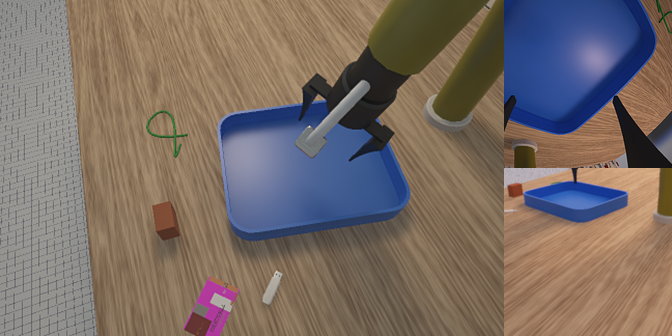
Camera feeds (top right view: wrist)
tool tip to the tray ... 10.0cm
